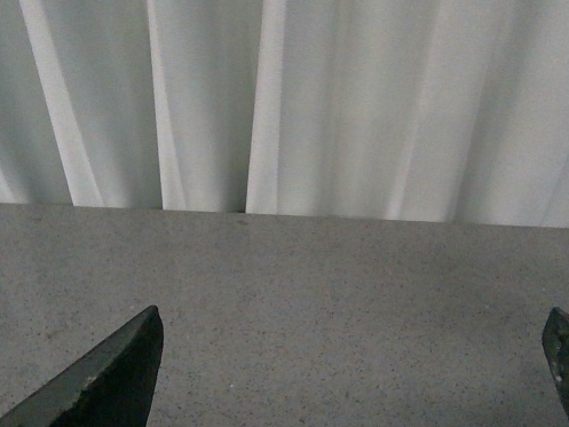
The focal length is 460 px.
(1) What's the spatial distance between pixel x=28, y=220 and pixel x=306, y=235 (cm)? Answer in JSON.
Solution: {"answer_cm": 39.9}
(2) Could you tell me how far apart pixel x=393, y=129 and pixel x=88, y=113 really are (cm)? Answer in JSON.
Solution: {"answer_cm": 40.4}
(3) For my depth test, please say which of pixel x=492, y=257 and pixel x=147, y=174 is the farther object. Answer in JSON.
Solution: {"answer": "pixel x=147, y=174"}
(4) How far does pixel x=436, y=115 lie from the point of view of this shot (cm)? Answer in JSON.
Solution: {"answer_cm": 58.3}
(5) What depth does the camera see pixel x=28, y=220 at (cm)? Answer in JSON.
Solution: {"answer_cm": 66.7}
